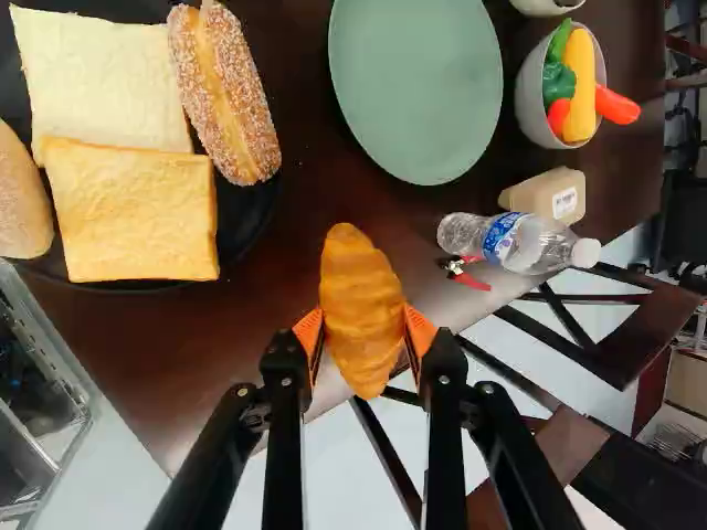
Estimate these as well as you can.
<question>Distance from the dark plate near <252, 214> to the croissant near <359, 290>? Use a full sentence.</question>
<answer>In the real scene, the croissant near <359, 290> and the dark plate near <252, 214> are separated by 16.5 cm, point to point.</answer>
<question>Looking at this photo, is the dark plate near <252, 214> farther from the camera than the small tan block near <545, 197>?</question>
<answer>nope</answer>
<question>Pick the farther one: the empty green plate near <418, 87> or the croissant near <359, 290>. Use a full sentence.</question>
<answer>Between the empty green plate near <418, 87> and the croissant near <359, 290>, the object deeper in the scene is the empty green plate.</answer>
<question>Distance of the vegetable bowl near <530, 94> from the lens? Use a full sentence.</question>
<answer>Along the camera's viewing axis, the vegetable bowl near <530, 94> is 35.1 cm out.</answer>
